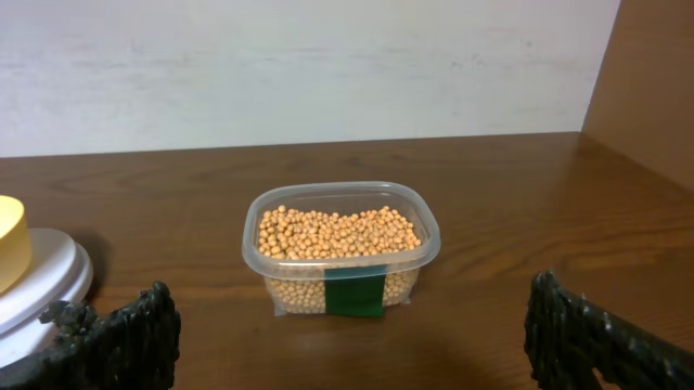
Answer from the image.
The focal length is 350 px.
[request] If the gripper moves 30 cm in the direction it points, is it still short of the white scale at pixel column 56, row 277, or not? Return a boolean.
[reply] False
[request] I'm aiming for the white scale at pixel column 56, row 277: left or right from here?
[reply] Left.
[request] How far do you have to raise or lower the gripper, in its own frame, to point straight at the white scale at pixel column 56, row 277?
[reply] Down: 11.1 cm.
